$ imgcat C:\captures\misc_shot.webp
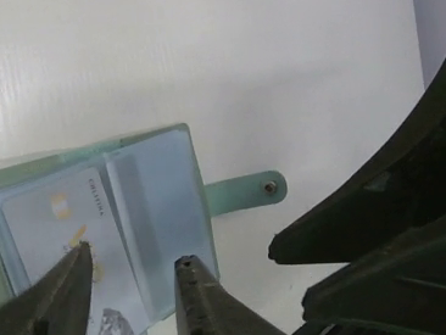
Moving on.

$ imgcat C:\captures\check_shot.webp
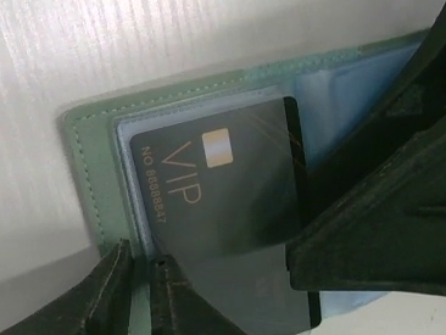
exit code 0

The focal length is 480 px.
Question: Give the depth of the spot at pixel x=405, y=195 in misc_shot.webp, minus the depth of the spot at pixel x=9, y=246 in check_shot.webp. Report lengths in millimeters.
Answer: 94 mm

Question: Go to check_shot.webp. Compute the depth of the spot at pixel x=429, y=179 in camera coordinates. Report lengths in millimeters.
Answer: About 126 mm

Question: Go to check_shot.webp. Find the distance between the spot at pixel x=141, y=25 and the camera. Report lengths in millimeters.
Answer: About 146 mm

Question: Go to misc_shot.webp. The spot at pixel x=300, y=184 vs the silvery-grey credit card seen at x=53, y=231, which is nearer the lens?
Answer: The silvery-grey credit card seen at x=53, y=231

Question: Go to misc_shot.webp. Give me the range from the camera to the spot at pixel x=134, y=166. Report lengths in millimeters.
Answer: About 257 mm

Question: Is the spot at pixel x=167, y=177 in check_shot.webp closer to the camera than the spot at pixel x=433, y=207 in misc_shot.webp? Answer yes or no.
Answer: Yes

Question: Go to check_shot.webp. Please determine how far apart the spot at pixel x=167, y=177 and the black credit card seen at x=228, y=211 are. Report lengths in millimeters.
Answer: About 24 mm

